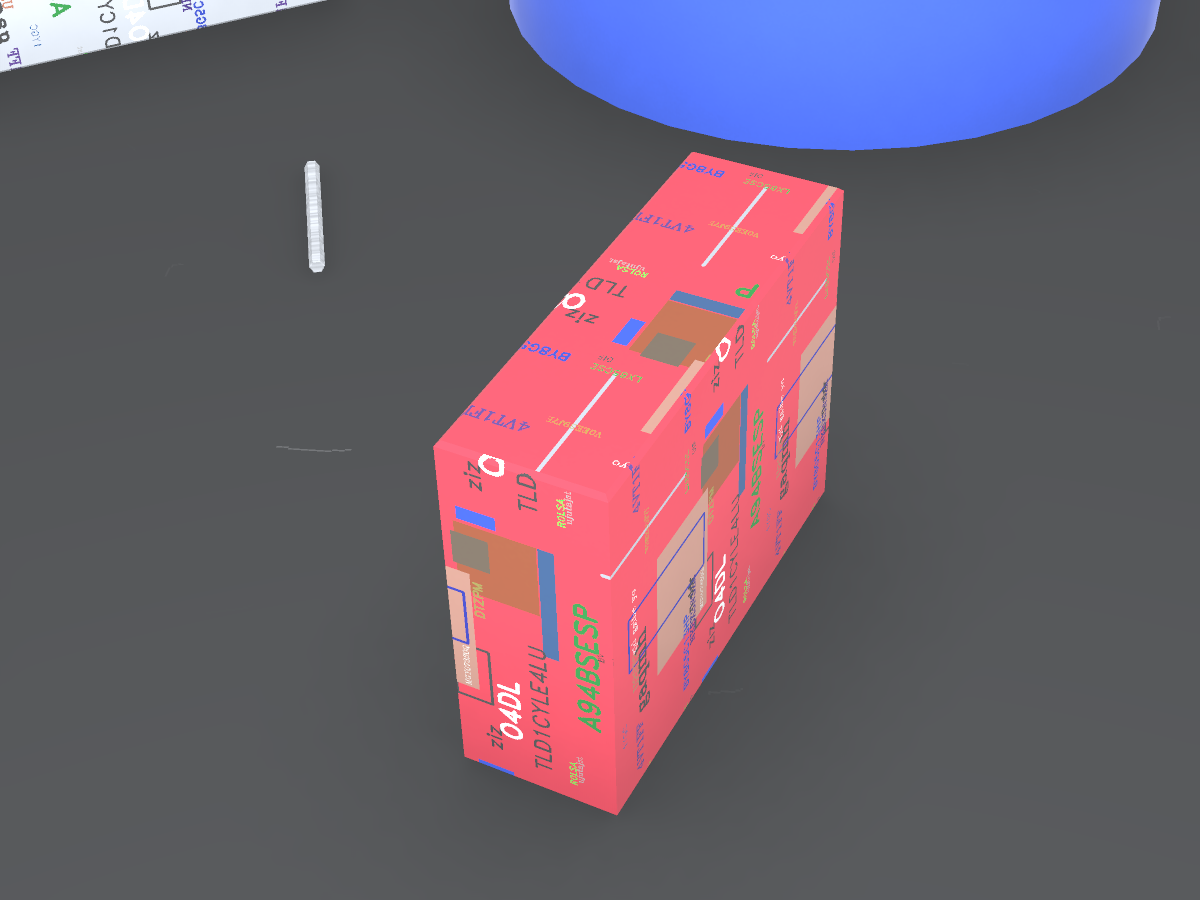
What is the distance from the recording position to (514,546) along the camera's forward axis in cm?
28.4

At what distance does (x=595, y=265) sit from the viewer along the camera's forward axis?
0.310 m

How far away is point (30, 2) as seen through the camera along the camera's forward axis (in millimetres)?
484

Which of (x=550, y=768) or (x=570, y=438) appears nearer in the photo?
(x=570, y=438)

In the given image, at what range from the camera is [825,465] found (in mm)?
363

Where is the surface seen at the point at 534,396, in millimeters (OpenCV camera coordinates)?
(-9, -8, 286)

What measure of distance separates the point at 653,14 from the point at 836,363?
0.101 metres

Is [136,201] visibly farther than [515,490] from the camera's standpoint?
Yes

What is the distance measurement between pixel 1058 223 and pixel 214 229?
0.181 metres

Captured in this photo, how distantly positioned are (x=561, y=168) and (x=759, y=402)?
5.95 inches

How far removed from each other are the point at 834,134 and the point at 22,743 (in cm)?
22.7

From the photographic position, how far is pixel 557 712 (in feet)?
0.993

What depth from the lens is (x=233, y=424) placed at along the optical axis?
38.7 centimetres

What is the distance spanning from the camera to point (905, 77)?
17.50 inches

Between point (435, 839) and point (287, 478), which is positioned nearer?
point (435, 839)

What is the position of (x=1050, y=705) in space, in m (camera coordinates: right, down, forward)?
(0.073, 0.041, 0.328)

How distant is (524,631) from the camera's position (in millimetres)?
295
